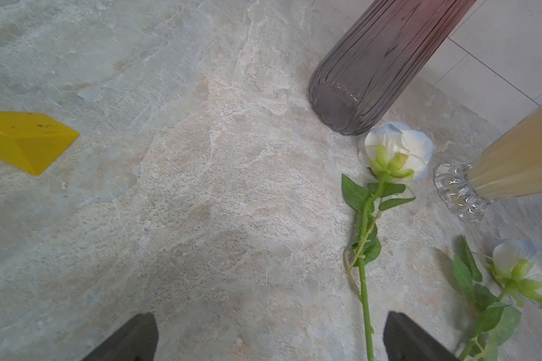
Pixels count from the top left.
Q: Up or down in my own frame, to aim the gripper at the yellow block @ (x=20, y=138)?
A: up
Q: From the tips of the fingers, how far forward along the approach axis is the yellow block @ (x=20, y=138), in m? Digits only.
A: 0.070
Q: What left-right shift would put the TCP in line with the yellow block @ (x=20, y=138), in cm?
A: 13.9 to the left
